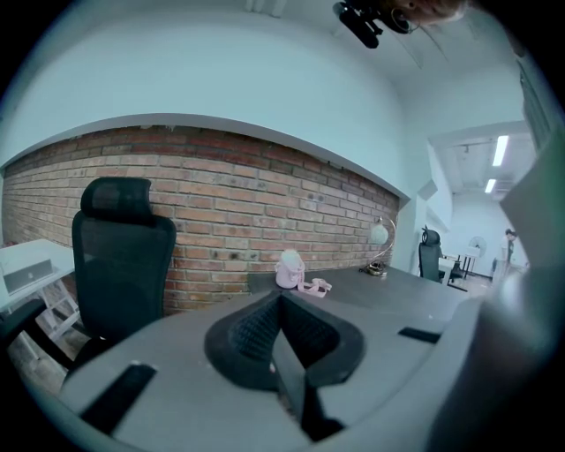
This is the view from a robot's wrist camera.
How far back from the lens is the point at [165, 271]? A rough figure will do. Spell it out.
Answer: Three hundred seventy-seven millimetres.
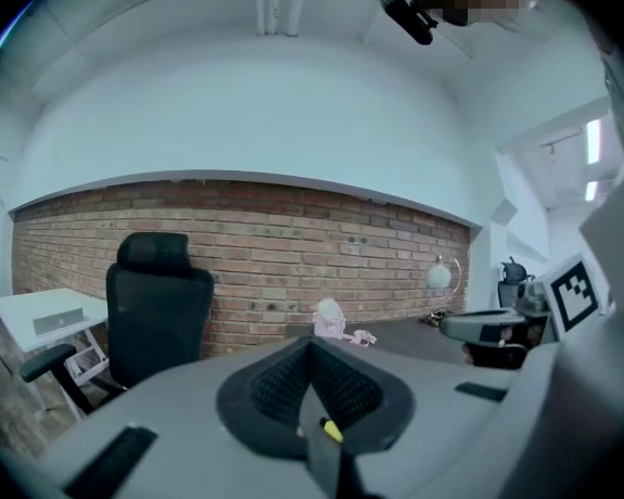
How far back from the lens is the point at [361, 315]? A rough figure will do. Spell it out.
Answer: Eight hundred eleven millimetres.
